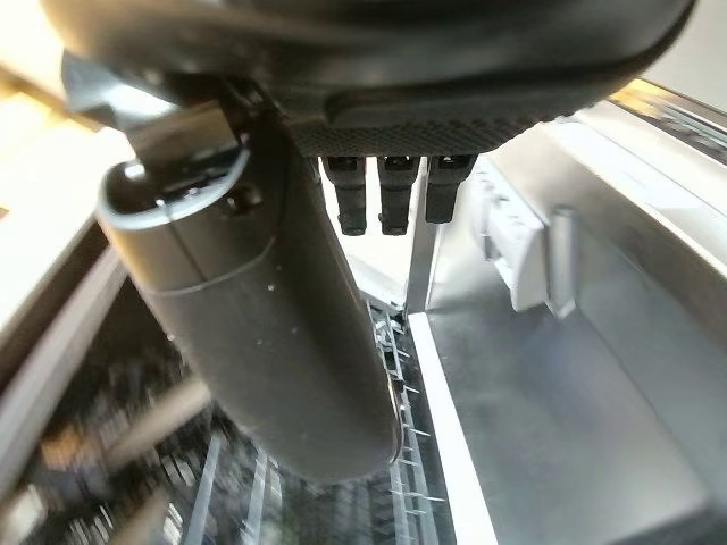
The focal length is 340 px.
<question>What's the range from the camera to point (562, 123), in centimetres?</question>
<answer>In camera coordinates, point (562, 123) has a depth of 27.0 centimetres.</answer>
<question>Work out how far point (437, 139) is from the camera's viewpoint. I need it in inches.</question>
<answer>The distance between the lens and point (437, 139) is 2.7 inches.</answer>
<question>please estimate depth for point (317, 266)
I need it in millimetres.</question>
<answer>Looking through the camera, point (317, 266) is about 65 millimetres away.</answer>
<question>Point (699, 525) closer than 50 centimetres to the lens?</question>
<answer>yes</answer>
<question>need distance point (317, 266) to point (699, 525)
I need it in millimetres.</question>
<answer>The estimated distance from point (699, 525) to point (317, 266) is 290 millimetres.</answer>
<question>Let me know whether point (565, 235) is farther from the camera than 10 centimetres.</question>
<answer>yes</answer>
